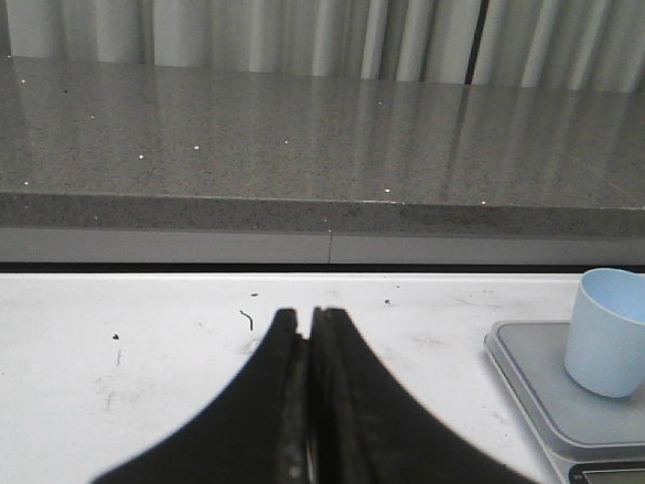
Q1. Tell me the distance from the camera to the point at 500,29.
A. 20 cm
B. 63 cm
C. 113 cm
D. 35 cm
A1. C.

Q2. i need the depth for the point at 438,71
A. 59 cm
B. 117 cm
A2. B.

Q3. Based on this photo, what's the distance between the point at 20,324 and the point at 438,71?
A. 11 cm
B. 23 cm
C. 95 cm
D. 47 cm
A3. C.

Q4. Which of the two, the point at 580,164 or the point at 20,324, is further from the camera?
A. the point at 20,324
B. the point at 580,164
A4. B.

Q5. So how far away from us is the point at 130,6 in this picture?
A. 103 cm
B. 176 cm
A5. A.

